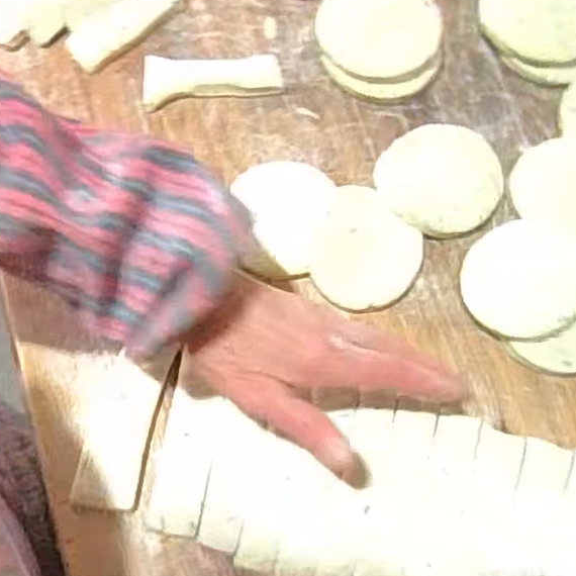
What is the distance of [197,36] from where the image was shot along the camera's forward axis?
50.5 cm

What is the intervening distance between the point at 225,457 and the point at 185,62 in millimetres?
269

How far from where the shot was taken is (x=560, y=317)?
42.3cm

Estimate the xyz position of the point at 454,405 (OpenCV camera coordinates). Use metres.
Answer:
(0.101, 0.073, 0.420)

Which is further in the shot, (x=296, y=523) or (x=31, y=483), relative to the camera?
(x=31, y=483)

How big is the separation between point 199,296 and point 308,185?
0.163 m

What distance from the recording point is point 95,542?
1.257 ft

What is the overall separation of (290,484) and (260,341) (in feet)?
0.331

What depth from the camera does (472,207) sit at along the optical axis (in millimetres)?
454

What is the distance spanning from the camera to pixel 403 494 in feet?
1.290

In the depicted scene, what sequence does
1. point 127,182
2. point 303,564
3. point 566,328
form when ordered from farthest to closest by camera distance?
point 566,328
point 303,564
point 127,182

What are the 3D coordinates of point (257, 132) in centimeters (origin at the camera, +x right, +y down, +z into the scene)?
(-2.2, -10.3, 48.1)

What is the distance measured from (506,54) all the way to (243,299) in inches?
10.65

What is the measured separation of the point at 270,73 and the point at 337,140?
2.61 inches

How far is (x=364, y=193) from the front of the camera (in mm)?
449

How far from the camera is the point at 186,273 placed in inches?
12.07

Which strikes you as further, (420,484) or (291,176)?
(291,176)

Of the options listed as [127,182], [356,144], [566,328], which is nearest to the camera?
[127,182]

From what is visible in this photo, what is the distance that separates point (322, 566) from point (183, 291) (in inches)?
7.19

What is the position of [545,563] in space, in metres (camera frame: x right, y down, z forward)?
(0.146, 0.157, 0.385)

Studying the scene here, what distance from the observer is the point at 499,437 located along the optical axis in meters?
0.408

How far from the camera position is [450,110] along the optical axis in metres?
0.491

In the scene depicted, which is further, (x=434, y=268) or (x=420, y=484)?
(x=434, y=268)
